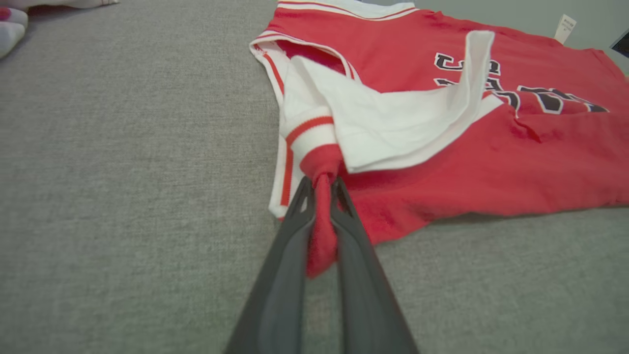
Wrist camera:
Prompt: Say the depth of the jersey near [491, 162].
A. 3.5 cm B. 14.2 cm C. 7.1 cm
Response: B. 14.2 cm

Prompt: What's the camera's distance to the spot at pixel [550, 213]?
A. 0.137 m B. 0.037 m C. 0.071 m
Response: A. 0.137 m

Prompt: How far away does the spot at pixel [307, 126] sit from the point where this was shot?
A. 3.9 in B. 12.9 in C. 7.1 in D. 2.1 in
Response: A. 3.9 in

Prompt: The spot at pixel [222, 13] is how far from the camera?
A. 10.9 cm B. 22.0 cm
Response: B. 22.0 cm

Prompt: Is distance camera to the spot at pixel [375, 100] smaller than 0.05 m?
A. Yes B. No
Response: B. No

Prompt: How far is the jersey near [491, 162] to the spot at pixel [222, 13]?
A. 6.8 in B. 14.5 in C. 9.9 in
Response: C. 9.9 in

